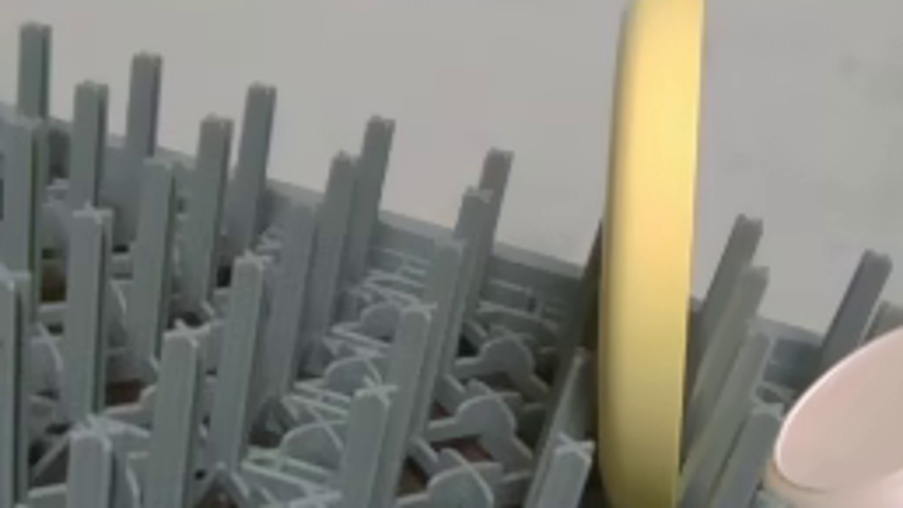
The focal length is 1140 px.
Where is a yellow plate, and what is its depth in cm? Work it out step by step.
Position in the image: (663, 36)
Edge pixels: (605, 243), (692, 247)
Span in the image = √((692 - 605)² + (247 - 243)²) = 87 px
Actual span ≈ 2.2 cm
Depth = focal length · actual span / span in the image = 1140 · 2.2 / 87 = 28.8 cm
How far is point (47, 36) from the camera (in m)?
0.509
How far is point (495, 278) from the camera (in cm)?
53.9
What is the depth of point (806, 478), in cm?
34.0
